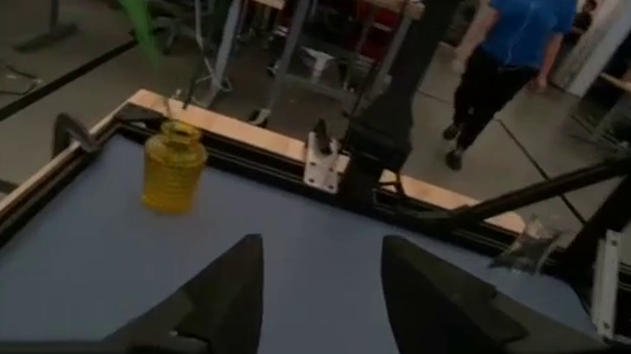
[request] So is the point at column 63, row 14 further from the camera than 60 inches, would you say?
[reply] Yes.
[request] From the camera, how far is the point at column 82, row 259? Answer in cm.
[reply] About 41.5 centimeters.
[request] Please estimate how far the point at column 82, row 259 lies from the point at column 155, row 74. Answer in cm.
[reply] About 275.3 centimeters.
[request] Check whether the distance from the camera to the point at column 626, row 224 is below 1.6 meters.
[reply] Yes.
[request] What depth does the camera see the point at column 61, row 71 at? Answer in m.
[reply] About 2.529 meters.
